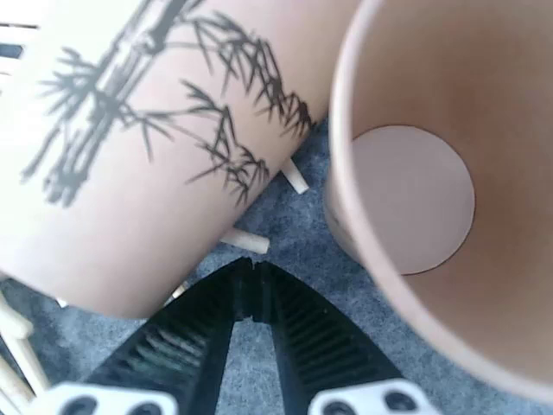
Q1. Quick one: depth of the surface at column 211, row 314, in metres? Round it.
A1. 0.10 m

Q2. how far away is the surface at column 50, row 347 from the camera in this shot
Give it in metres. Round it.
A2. 0.13 m

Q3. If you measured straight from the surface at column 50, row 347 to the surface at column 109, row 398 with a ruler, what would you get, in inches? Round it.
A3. 3 in

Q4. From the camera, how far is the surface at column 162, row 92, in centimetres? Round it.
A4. 7 cm

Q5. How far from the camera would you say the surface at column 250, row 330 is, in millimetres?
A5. 133 mm

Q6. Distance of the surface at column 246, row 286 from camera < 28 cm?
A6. Yes

